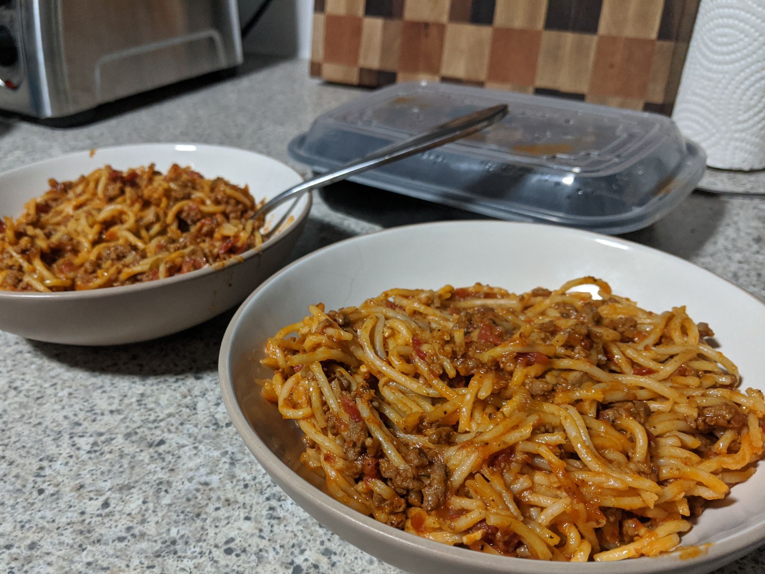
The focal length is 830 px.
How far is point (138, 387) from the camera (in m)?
0.430
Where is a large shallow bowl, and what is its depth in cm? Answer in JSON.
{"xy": [122, 300], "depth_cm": 39.3}
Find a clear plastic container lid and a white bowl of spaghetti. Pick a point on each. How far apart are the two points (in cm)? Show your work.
Clear plastic container lid: at (515, 155), depth: about 51.9 cm
White bowl of spaghetti: at (108, 240), depth: about 49.0 cm
Difference in the image plane: about 25.4 cm
Depth difference = 51.9 - 49.0 = 2.9 cm
Total distance = sqrt(difference in the image plane^2 + depth difference^2) = sqrt(25.4^2 + 2.9^2) = 25.6 cm
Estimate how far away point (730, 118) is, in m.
0.622
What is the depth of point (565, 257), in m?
0.452
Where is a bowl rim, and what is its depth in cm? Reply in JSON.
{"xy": [104, 291], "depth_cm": 38.8}
